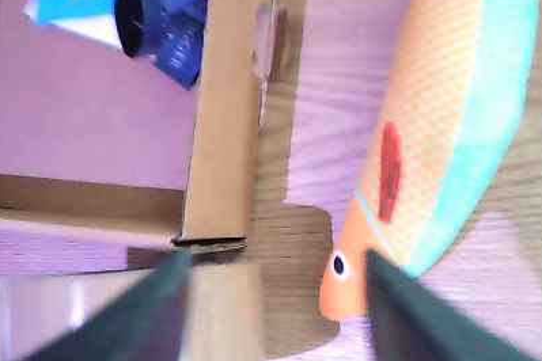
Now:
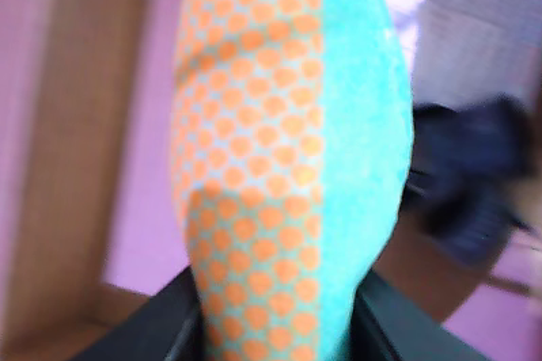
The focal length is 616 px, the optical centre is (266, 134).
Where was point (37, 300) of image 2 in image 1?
out of view
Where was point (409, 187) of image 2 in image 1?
[132, 31]
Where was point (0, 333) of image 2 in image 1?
out of view
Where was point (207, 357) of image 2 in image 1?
on the gripper
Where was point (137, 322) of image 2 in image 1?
on the gripper
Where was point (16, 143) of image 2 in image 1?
out of view
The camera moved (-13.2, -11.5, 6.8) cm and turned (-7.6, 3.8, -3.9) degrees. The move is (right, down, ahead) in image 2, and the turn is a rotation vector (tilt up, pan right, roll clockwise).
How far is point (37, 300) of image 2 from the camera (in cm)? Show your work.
Match in image 1: out of view, so can't triangulate
Estimated depth ≈ 27.3 cm
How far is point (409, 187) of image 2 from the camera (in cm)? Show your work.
Match in image 1: (132, 31)
Lens distortion: small
Without the rotation = (132, 31) rotated by (7.6, -3.8, 3.9) degrees = (94, -69)
Shift in x = 94 − 409 = -315 px
Pixels from centre = 94 − 266 = -172 px
Depth = (focal length × move right − pixels from centre × move ahead) / shift = (616 × (-13.2) − (-172) × 6.8) / (-315) = (-8131.2 − (-1169.6)) / (-315) = -6961.6 / (-315) = 22.1 cm
